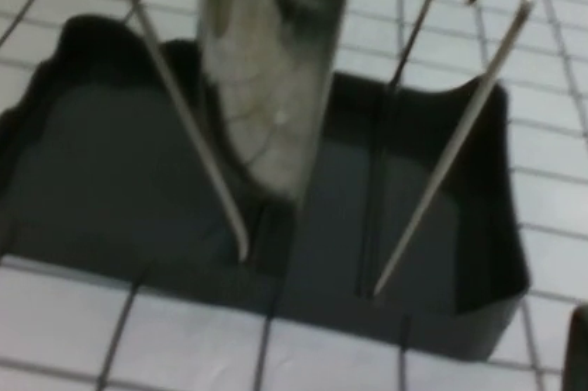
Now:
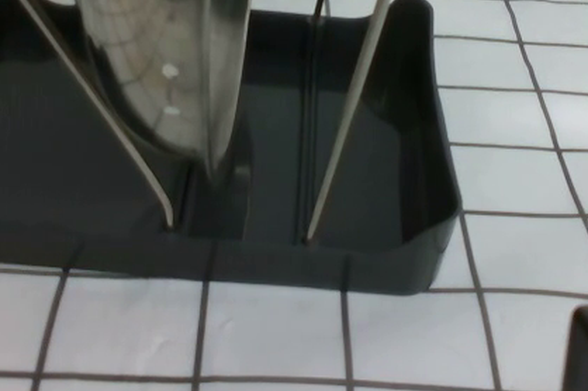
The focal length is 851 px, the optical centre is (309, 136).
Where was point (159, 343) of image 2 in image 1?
[219, 372]
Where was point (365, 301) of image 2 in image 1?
[423, 362]
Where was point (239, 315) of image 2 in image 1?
[299, 357]
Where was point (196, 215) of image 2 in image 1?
[264, 253]
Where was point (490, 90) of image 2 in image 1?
[557, 177]
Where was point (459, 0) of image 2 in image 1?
[528, 89]
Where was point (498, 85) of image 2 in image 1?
[565, 173]
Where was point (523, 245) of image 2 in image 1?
hidden
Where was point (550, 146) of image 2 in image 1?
out of view
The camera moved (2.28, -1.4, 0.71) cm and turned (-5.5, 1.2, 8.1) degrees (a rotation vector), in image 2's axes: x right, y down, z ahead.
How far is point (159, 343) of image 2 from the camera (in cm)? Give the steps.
Match in image 1: (219, 372)
Lens distortion: small
Corrected for the turn = (219, 372) rotated by (5.5, -1.2, -8.1) degrees = (231, 298)
Disparity in x = 231 − 159 = 72 px
Pixels from centre = 231 − 309 = -78 px
Depth = (focal length × move right − pixels from centre × move ahead) ÷ disparity = (851 × 2.28 − (-78) × 0.71) ÷ 72 = (1940.28 − (-55.38)) ÷ 72 = 1995.66 ÷ 72 = 27.7 cm
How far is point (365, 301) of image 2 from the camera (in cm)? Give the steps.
Match in image 1: (423, 362)
Lens distortion: small
Corrected for the turn = (423, 362) rotated by (5.5, -1.2, -8.1) degrees = (427, 260)
Disparity in x = 427 − 365 = 62 px
Pixels from centre = 427 − 309 = 118 px
Depth = (focal length × move right − pixels from centre × move ahead) ÷ disparity = (851 × 2.28 − 118 × 0.71) ÷ 62 = (1940.28 − 83.78) ÷ 62 = 1856.5 ÷ 62 = 29.9 cm
